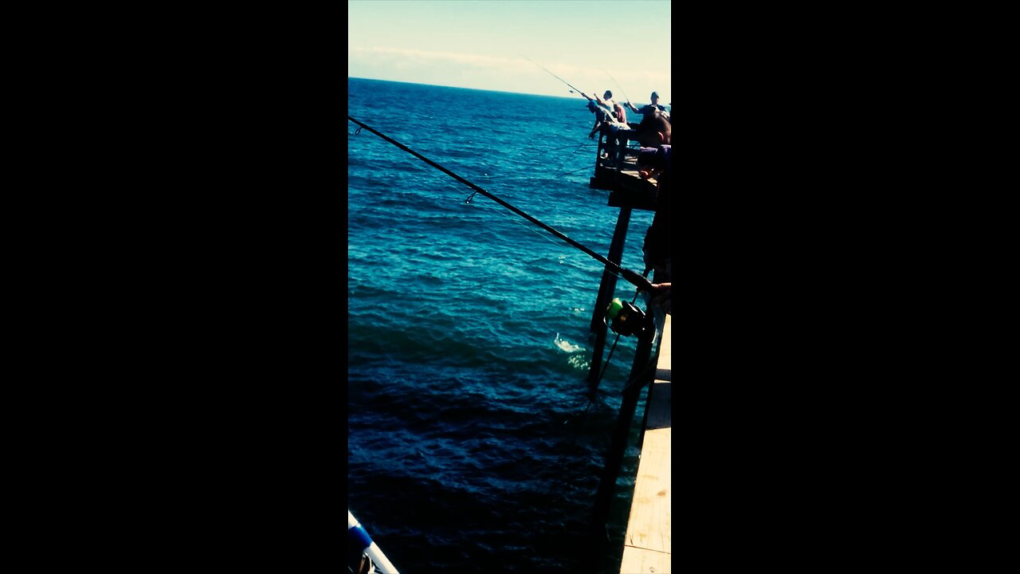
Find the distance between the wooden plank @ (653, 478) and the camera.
Around 101.6 in

